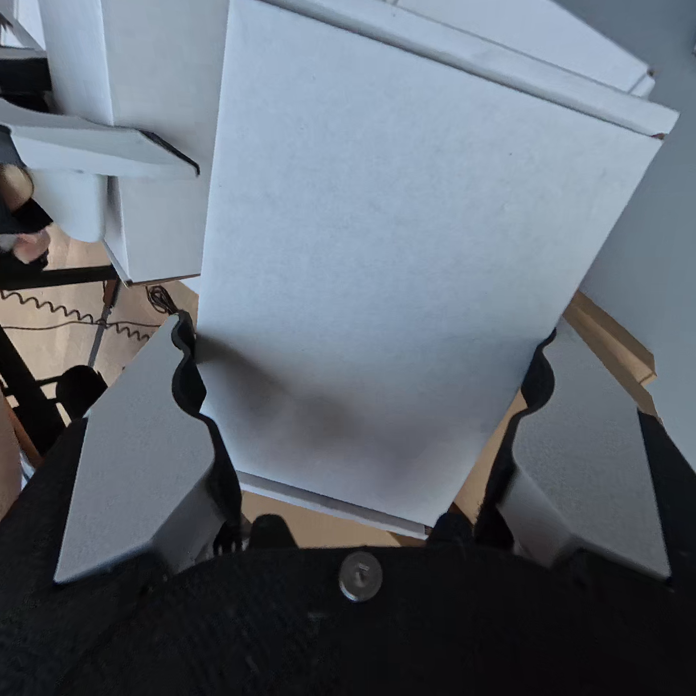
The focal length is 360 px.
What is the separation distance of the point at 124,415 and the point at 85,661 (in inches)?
1.89

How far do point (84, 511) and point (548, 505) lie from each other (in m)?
0.080

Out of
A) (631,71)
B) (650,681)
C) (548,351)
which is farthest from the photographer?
(631,71)

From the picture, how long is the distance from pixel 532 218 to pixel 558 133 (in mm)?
19

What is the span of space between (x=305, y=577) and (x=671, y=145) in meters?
0.398

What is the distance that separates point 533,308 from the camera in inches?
3.87

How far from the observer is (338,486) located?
0.142 m

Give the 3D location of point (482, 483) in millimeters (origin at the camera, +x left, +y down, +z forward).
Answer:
(-81, 80, 215)

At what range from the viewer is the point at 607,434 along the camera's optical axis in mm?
74

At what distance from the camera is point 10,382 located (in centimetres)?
135.2

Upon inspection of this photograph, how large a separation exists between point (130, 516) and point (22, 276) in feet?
0.794

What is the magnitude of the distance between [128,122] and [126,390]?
13.5cm

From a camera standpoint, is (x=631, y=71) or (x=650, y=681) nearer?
(x=650, y=681)

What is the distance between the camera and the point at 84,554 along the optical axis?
61 millimetres

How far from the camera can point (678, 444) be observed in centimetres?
32.6

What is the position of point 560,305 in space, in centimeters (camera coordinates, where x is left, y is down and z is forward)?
(-6.0, -1.2, 9.7)

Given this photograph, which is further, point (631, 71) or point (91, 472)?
point (631, 71)

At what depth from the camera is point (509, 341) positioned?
0.343 ft

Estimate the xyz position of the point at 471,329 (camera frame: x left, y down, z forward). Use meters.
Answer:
(-0.037, -0.006, 0.104)

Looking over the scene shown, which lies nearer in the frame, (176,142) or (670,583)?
(670,583)

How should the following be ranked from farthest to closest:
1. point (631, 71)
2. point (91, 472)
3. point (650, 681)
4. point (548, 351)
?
point (631, 71), point (548, 351), point (91, 472), point (650, 681)

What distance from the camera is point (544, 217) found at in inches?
3.39

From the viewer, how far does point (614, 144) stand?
0.076 m
